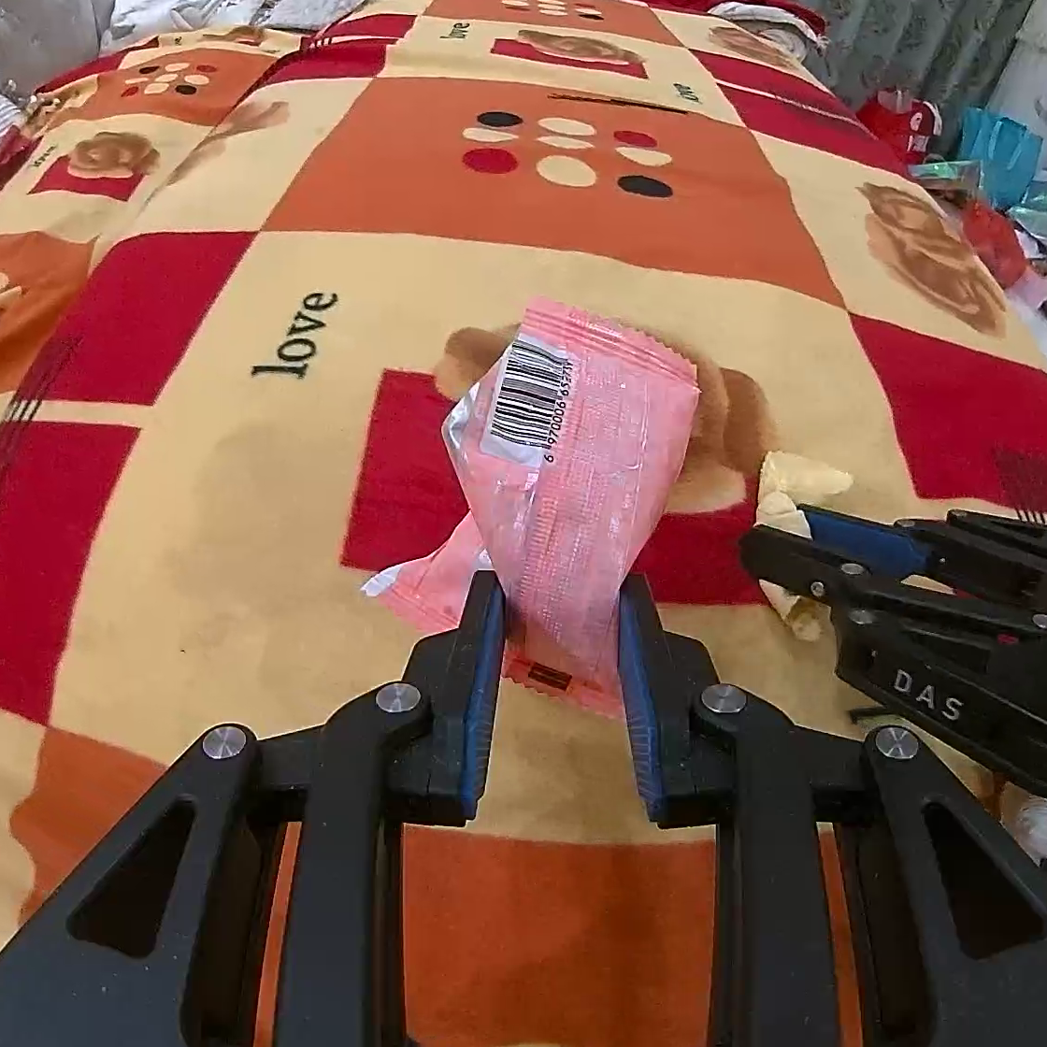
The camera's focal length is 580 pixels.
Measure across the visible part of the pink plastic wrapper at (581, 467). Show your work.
Real span ≈ 6.9 cm
Opposite edges: (511, 611), (646, 335)
Span in the image = sqrt((646 - 511)^2 + (611 - 335)^2) = 307 px
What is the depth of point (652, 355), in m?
0.130
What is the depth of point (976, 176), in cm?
146.8
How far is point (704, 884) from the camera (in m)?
0.135
